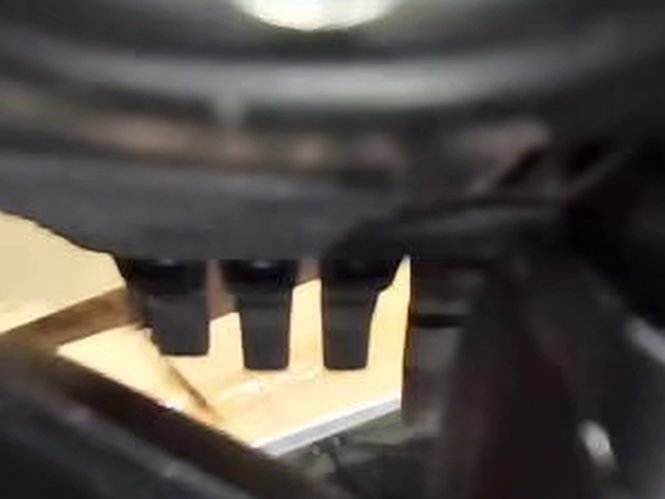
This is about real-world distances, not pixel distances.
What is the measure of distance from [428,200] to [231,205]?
1.8 centimetres

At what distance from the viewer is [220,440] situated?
9.5 centimetres

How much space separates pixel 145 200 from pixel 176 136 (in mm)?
12

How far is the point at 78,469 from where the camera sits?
10.3cm

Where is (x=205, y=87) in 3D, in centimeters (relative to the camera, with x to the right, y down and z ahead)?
(-0.9, -1.1, 5.0)

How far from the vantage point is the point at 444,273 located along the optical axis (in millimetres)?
109

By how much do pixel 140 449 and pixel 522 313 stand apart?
0.222ft

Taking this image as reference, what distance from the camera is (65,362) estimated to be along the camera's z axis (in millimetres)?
104

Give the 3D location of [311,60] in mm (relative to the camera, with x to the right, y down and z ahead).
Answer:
(-2, -13, 49)

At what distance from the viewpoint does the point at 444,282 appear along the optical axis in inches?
4.35

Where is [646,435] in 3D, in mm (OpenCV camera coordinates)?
(19, 11, 39)

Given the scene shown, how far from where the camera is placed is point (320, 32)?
0.05 m

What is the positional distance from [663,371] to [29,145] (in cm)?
4.9

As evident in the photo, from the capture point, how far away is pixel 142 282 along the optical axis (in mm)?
109

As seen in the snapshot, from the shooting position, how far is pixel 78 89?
0.05m

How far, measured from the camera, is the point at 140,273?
0.11 metres

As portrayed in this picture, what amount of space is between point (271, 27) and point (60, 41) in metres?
0.01

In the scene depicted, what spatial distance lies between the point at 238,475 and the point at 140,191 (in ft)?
0.17
